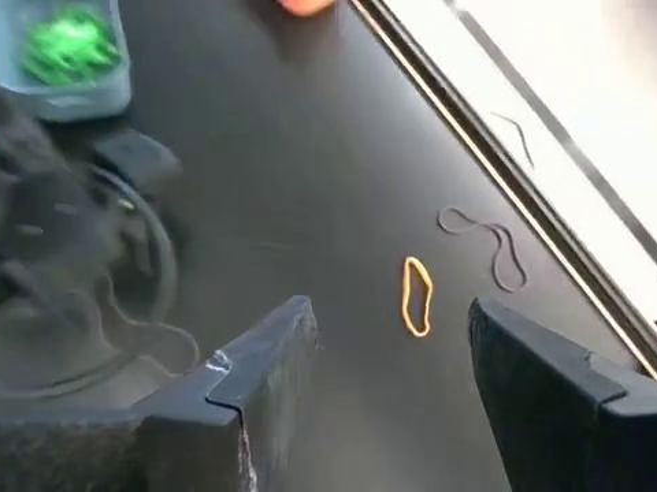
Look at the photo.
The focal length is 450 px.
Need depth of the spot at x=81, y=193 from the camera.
about 26.6 cm
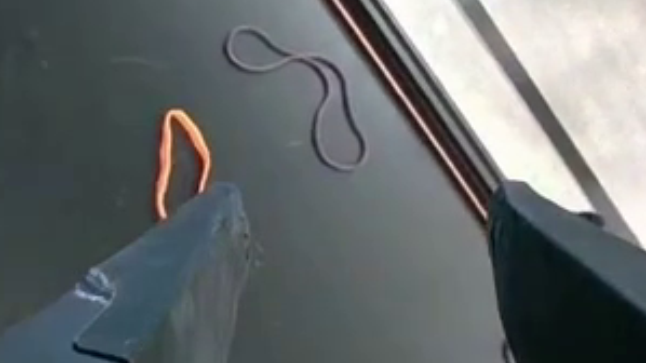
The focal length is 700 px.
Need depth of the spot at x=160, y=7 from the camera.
about 42.4 cm
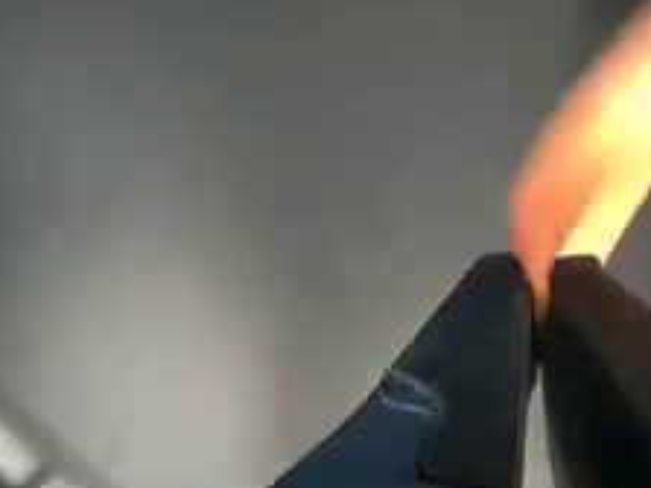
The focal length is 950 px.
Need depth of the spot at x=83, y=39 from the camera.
about 16.4 cm
